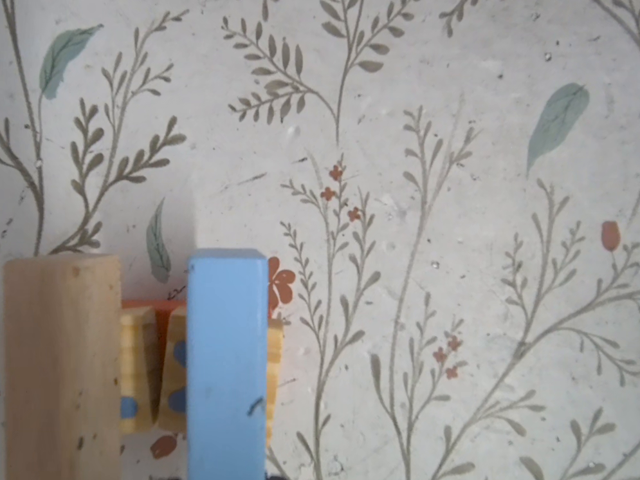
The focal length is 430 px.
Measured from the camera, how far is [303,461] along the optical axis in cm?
14.0

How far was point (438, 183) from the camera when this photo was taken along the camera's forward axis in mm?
143

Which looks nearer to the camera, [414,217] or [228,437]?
[228,437]

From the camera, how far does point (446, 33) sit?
0.466ft

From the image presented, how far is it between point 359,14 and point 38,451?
13.8cm

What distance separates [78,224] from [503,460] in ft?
0.500

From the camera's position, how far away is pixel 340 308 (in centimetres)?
14.0

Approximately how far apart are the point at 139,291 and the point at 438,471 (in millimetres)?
110

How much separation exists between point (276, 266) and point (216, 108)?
50 millimetres

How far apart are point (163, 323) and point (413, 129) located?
0.093m

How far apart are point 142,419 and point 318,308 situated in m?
0.061

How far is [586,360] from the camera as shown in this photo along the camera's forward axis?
149 mm

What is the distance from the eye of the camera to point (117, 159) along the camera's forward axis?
13.1 centimetres

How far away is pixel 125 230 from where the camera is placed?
0.432ft

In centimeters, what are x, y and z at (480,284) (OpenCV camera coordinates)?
(4.7, 1.3, 14.5)

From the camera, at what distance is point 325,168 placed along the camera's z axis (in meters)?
0.139

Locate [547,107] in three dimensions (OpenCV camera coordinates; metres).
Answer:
(0.065, -0.036, 0.146)

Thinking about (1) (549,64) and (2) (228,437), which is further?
(1) (549,64)

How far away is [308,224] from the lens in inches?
5.45

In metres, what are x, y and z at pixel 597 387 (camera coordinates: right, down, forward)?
(0.081, 0.042, 0.149)

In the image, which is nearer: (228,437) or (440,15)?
(228,437)
